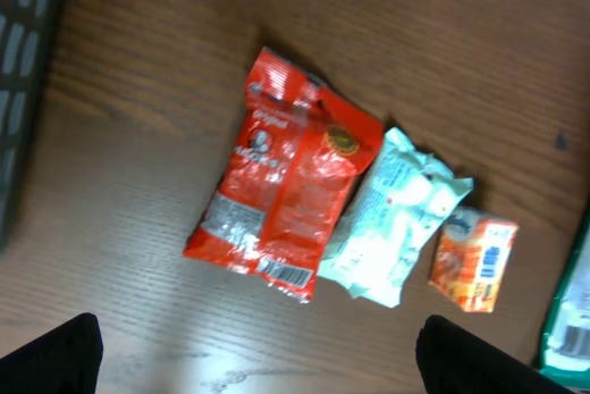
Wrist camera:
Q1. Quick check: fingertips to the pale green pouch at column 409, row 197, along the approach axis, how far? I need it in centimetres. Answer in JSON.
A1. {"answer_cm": 18.8}

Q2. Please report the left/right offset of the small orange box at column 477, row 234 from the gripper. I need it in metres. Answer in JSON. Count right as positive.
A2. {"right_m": 0.166}

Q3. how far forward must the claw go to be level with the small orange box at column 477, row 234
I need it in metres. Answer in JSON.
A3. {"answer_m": 0.167}

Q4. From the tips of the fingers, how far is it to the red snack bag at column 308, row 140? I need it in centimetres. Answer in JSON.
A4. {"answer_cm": 18.5}

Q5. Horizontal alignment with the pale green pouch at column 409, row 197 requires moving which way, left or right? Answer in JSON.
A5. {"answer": "right"}

